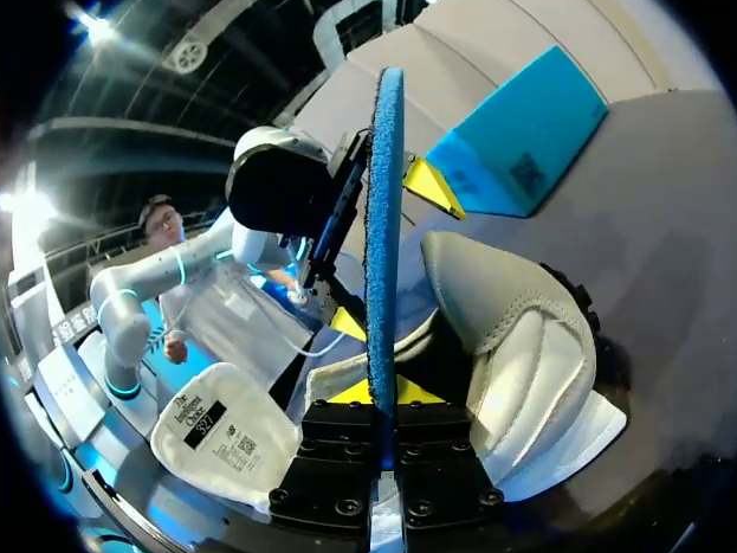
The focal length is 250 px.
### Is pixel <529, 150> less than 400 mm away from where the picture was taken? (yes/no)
Yes

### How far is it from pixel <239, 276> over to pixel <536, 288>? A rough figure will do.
About 105 cm

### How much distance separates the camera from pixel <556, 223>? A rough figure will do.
About 20 cm

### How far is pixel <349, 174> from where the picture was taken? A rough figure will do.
About 19 cm

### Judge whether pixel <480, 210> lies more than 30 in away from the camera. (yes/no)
No

